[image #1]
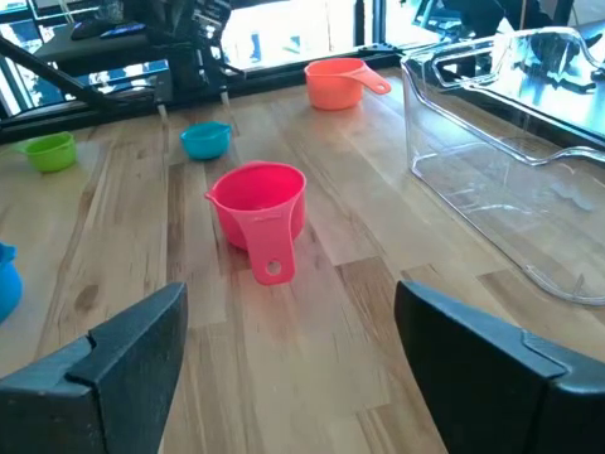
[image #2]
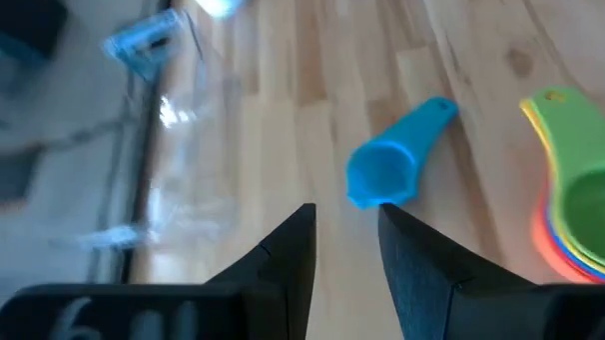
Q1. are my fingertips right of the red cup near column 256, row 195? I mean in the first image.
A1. yes

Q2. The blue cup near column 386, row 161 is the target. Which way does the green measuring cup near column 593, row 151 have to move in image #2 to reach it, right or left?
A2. left

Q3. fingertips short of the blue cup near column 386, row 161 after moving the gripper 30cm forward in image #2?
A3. no

